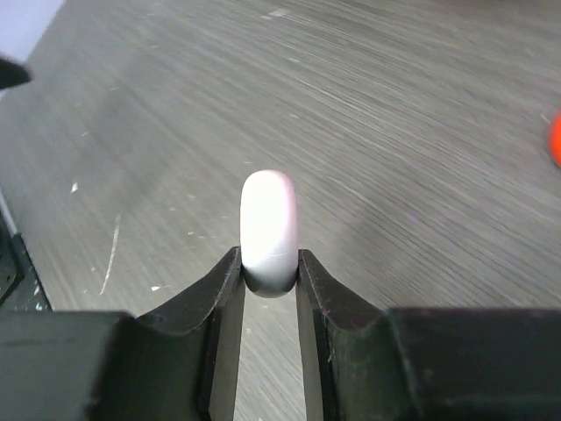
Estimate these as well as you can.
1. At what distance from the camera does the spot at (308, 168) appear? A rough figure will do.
about 10 inches
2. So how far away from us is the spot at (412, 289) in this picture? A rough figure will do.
about 8 inches
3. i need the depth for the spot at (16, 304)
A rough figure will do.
about 15 inches
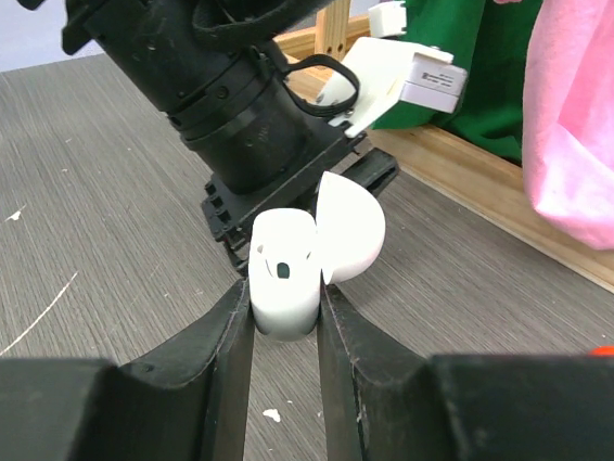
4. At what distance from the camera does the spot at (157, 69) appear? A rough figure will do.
about 7 inches
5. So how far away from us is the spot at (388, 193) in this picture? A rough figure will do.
about 16 inches
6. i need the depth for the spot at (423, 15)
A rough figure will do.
about 13 inches
